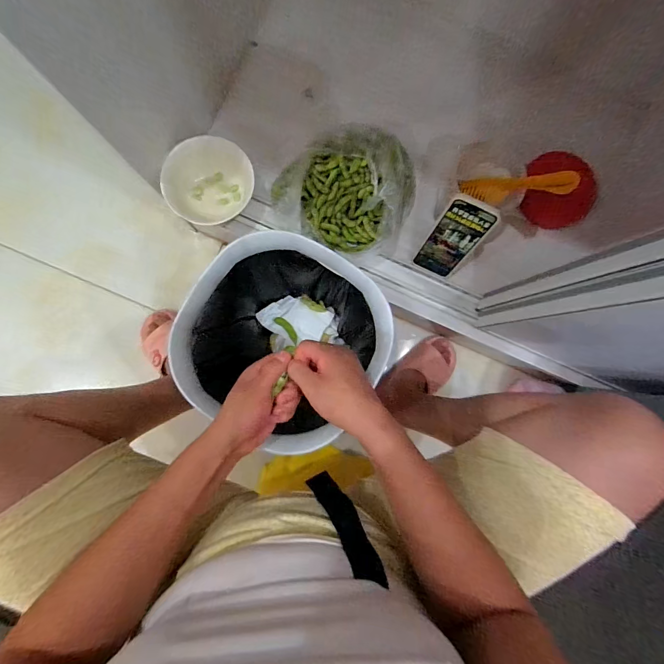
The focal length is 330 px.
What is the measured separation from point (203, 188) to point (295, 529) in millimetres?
565

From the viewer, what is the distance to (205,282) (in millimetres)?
441

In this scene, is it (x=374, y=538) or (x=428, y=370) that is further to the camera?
(x=428, y=370)

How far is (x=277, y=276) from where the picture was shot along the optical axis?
556 mm

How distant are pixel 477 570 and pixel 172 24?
2.584ft

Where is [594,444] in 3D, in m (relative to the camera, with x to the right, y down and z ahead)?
(0.266, 0.114, 0.335)

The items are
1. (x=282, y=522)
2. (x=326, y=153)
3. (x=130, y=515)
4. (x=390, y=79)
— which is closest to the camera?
(x=130, y=515)

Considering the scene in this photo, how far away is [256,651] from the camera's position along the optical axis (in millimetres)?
222

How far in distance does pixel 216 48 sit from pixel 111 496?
68.6 cm

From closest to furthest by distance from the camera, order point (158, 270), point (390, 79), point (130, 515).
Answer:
point (130, 515)
point (390, 79)
point (158, 270)

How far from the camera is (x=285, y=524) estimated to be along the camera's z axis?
0.346 metres

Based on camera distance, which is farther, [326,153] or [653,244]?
[326,153]

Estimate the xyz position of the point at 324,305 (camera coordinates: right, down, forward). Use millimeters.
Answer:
(-13, -48, 606)

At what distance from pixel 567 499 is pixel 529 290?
29.1cm

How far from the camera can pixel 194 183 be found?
1.923 ft

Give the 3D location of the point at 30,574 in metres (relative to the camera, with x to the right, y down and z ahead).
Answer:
(-0.270, 0.218, 0.297)

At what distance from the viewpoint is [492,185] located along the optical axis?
1.783 feet

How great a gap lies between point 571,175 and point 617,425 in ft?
1.131

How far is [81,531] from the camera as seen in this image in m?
0.322

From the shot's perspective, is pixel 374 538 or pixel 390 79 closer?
pixel 374 538

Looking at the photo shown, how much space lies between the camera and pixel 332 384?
0.319 m

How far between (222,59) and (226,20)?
0.053m

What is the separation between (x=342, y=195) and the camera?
58.8 centimetres
